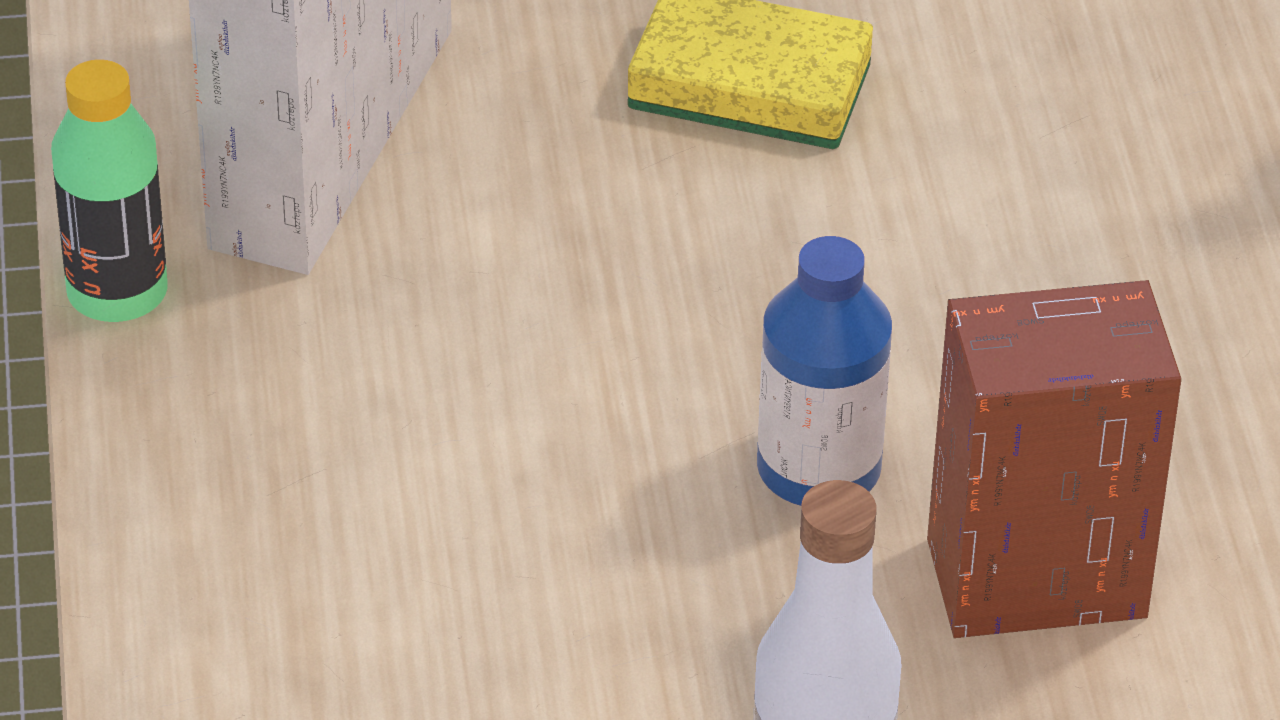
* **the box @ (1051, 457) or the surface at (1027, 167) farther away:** The surface at (1027, 167)
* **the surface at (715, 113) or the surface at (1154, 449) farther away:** The surface at (715, 113)
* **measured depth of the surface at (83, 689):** 2.00 m
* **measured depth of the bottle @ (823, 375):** 2.03 m
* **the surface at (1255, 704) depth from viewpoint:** 2.01 m
